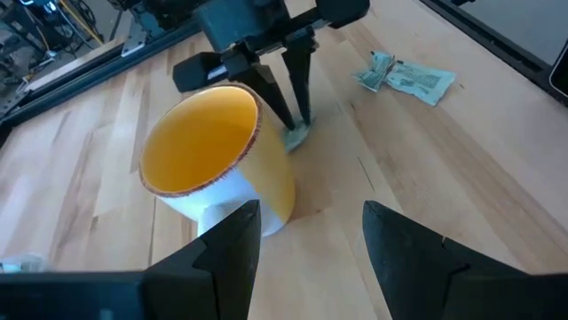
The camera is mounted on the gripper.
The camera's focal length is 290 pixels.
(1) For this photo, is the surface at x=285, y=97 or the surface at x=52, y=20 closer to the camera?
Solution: the surface at x=285, y=97
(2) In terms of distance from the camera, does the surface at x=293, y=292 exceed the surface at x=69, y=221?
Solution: no
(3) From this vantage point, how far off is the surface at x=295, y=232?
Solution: around 9.1 inches
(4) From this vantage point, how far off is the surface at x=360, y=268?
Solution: around 7.8 inches
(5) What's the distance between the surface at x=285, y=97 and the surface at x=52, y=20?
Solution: around 152.8 inches
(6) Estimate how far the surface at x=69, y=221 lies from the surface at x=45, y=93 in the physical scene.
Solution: around 15.3 inches
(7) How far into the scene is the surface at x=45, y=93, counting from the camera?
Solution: around 22.6 inches
